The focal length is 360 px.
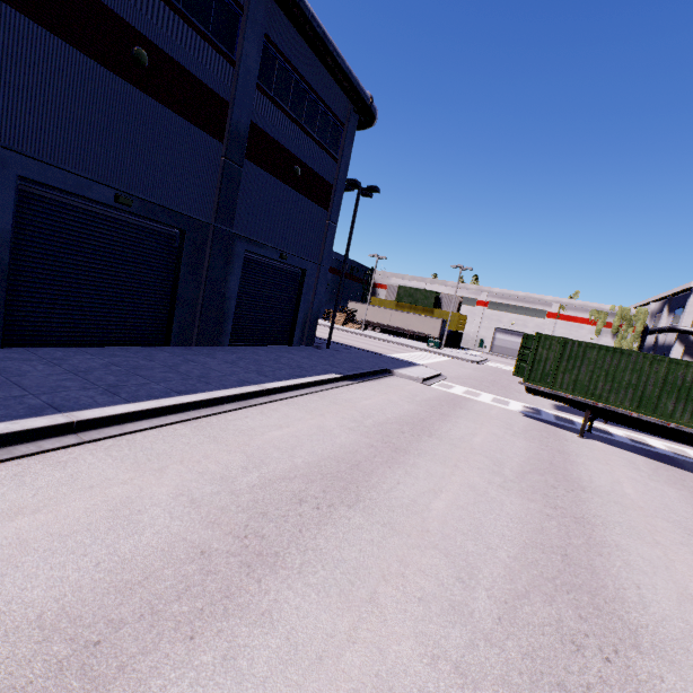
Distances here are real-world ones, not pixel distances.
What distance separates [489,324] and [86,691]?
66347 mm

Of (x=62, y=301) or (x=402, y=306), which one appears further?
(x=402, y=306)

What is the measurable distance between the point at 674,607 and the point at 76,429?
31.2ft

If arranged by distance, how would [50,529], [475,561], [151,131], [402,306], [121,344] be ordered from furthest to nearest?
[402,306], [121,344], [151,131], [475,561], [50,529]

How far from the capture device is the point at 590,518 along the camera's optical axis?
7.22 metres

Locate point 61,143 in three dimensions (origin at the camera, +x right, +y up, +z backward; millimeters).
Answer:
(-7539, 5345, -9482)

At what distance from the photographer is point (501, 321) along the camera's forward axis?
2447 inches

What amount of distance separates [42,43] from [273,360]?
36.4 ft

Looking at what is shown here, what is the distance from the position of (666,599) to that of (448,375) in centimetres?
1912

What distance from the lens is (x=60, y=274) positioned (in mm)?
10396

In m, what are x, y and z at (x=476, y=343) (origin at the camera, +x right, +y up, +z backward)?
(22.91, 0.42, -63.98)

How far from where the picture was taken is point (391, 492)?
6.54m

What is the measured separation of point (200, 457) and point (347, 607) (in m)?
3.69

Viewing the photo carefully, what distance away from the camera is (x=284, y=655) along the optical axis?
3180 mm

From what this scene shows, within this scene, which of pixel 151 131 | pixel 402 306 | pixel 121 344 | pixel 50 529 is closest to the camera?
pixel 50 529

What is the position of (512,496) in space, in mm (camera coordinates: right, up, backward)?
(3438, -3101, -7494)

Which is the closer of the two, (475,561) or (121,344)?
(475,561)

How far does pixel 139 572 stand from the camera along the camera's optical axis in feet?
12.1

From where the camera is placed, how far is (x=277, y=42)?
588 inches

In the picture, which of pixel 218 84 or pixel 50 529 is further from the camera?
pixel 218 84

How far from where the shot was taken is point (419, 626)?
3787mm

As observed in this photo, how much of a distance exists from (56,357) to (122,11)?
970 cm

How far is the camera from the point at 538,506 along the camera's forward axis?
7.28 meters
